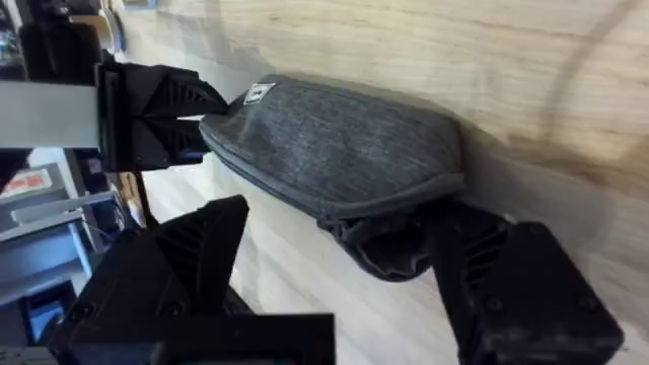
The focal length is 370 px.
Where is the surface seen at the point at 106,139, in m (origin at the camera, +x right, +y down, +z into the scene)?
(-0.200, -0.034, 0.335)

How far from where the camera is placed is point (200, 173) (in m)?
0.592

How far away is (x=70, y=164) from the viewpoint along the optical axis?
202.2cm

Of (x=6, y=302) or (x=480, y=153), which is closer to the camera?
(x=480, y=153)

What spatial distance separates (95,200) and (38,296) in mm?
2046

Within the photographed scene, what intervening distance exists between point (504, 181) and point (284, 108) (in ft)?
0.487

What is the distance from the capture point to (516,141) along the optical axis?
7.67 inches

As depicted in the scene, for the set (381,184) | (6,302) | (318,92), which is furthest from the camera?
(6,302)

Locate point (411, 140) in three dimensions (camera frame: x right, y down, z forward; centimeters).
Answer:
(4.4, -1.9, 19.7)

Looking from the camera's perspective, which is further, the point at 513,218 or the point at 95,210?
the point at 95,210

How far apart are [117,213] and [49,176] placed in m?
1.755

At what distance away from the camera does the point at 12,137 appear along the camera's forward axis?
30.5cm

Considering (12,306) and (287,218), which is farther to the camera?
(12,306)

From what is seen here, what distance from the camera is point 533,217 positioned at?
0.199m

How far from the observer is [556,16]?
16.6 centimetres

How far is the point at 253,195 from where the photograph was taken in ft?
1.518

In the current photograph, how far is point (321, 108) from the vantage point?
242mm

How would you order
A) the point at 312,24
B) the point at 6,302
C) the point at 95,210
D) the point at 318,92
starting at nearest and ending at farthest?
the point at 318,92 < the point at 312,24 < the point at 95,210 < the point at 6,302

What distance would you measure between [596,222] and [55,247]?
140.50 inches

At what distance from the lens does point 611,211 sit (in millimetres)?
170

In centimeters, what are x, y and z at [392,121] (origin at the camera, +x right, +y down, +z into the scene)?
(3.6, -3.2, 21.0)

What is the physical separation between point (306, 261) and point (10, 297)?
348.8 cm

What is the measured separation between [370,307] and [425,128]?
202mm
